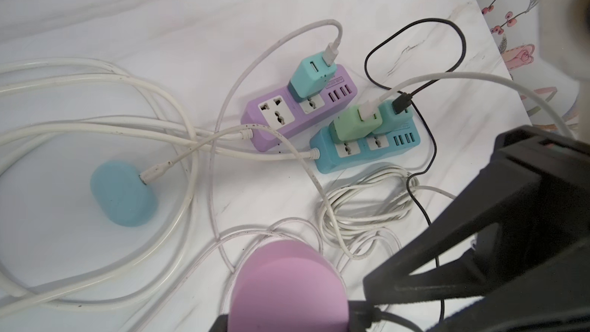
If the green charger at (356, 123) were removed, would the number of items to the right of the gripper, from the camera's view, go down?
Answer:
yes
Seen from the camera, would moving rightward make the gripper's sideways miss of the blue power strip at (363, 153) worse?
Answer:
no
